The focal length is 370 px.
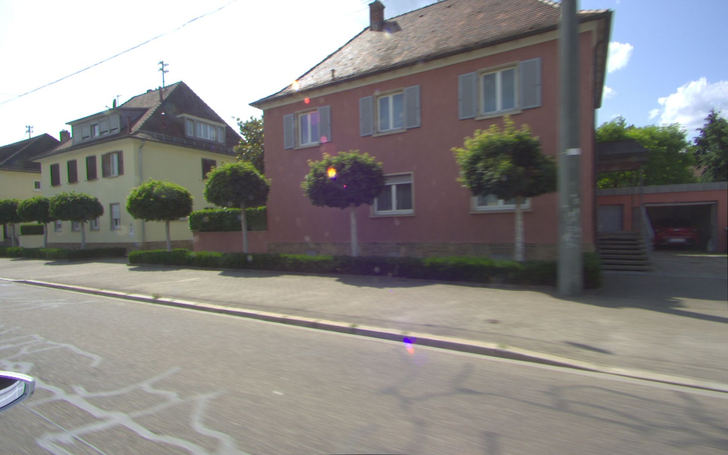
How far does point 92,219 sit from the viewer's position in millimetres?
24707

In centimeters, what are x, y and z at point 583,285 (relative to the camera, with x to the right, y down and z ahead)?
(450, 101, 764)

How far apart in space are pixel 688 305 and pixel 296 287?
26.1 ft

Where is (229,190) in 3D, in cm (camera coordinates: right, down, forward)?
(-476, -151, 1311)

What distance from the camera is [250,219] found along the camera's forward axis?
17109 millimetres

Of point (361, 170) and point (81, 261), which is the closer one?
point (361, 170)

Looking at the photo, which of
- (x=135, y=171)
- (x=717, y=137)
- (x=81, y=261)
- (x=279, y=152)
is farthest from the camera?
(x=717, y=137)

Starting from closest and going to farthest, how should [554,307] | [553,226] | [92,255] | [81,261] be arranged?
[554,307], [553,226], [81,261], [92,255]

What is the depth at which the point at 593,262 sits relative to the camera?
316 inches

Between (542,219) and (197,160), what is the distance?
22578 millimetres

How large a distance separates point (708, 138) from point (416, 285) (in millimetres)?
48330

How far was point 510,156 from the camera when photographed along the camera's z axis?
867 cm

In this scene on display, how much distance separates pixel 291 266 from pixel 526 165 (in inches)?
282

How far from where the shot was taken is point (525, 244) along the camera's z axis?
11.3 metres

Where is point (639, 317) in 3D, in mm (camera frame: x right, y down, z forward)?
(4450, 1284, 6014)

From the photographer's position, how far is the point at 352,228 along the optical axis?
1177 centimetres

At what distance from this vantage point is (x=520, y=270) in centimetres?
820

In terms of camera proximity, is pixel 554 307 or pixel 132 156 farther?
pixel 132 156

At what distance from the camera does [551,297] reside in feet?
24.3

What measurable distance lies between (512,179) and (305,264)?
20.5 ft

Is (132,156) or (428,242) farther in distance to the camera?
(132,156)

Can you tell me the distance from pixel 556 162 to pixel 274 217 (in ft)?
37.7

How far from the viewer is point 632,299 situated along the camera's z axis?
7.31 meters
